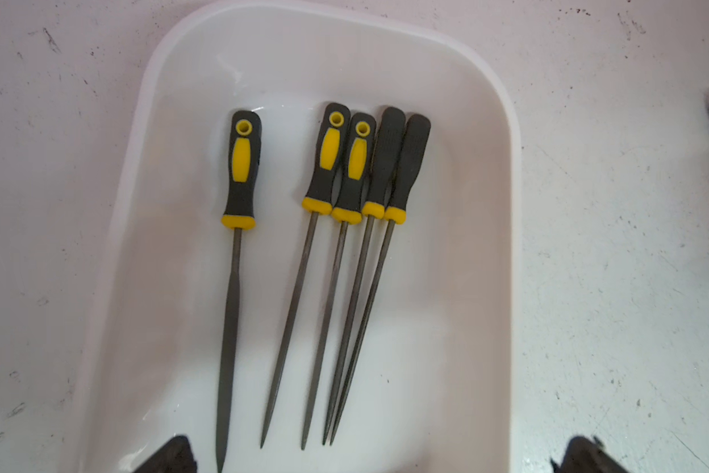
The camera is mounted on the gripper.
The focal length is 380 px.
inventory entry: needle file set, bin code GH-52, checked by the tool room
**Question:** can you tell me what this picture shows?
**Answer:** a white plastic tray on a scuffed white surface holds five slim metal files with black and yellow handles, one lying apart from the other four.

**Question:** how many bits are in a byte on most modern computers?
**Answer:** eight bits

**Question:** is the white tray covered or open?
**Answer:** it's open, with no lid on it.

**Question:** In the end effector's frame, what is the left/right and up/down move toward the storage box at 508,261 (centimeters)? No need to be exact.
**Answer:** 6 cm right, 0 cm up.

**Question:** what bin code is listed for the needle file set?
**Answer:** the bin code is GH-52.

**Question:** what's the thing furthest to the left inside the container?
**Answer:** it's a hand file with a black and yellow handle.

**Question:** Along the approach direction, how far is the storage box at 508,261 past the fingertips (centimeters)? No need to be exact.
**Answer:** 9 cm.

